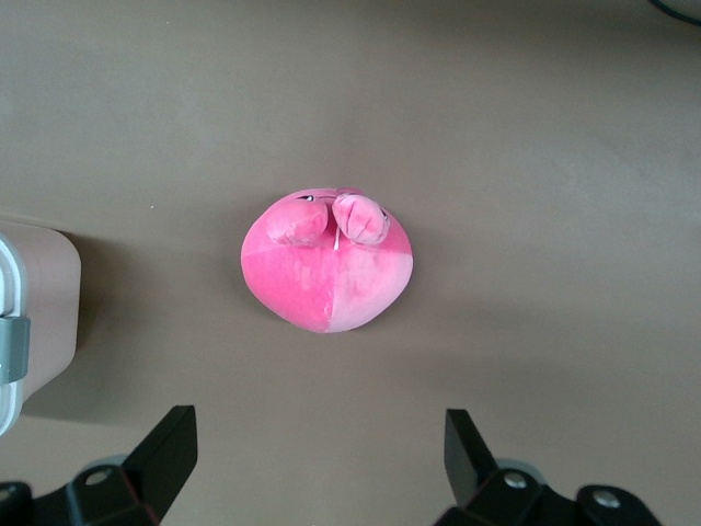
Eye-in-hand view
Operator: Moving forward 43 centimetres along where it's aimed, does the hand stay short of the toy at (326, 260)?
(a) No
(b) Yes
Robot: (a) No
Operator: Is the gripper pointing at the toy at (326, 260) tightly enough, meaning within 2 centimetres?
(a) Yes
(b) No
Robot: (b) No
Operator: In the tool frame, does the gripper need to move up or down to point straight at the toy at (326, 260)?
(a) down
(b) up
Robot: (b) up
